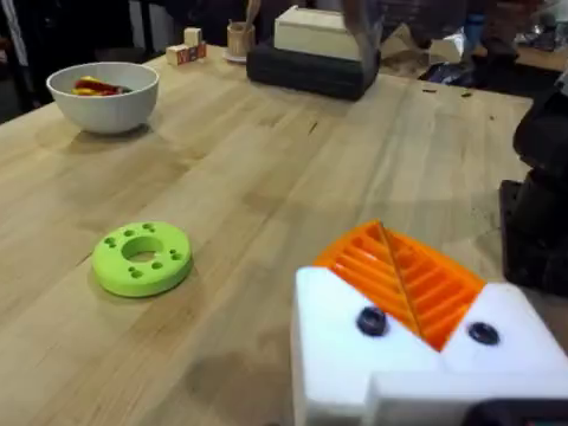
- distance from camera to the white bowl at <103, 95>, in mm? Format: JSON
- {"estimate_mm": 610}
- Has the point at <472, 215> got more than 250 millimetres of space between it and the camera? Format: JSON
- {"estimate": true}
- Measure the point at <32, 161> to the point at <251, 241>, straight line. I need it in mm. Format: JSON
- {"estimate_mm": 327}
